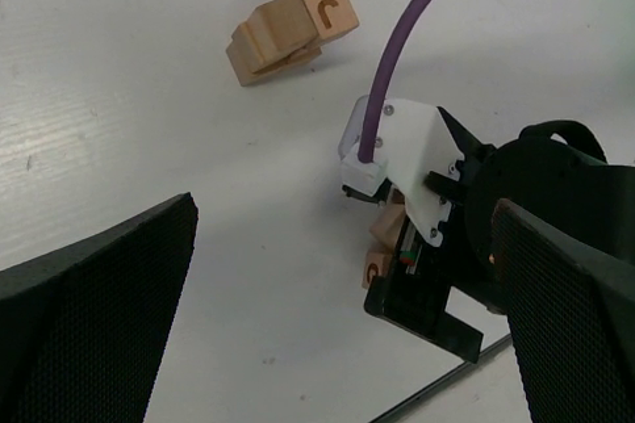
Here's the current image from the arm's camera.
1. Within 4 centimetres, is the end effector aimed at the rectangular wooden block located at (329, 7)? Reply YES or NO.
NO
